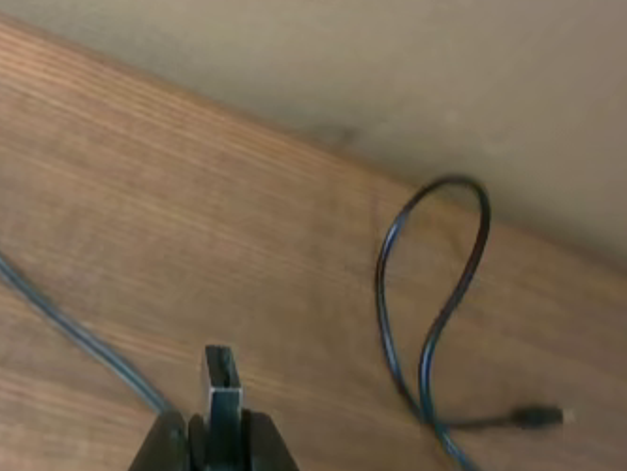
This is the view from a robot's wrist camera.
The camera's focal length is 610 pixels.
**Is the point at column 185, row 32 nearer than 0.32m to the camera or not?**
Yep.

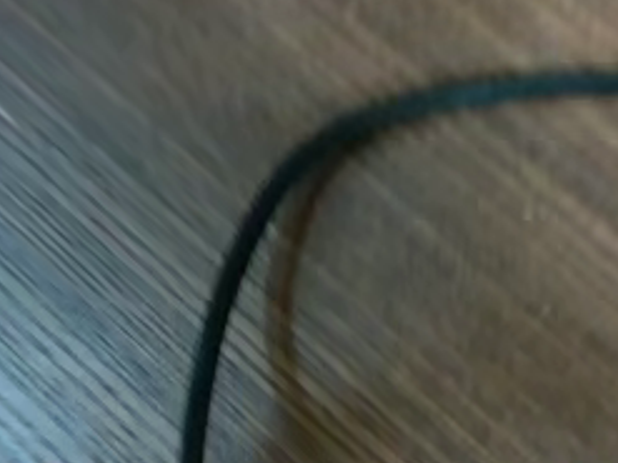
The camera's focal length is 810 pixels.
**Is the point at column 334, row 434 nearer than 0.056m to the camera or not?**
Nope.

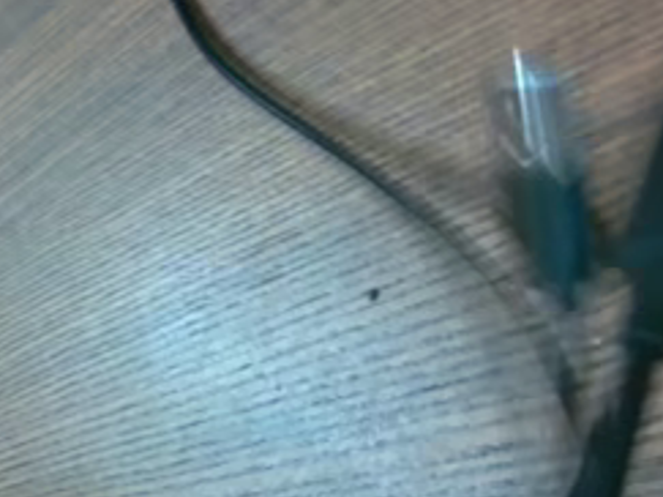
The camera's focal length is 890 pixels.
**Is the point at column 45, row 405 nearer than 0.1m to the camera or not?**
Nope.

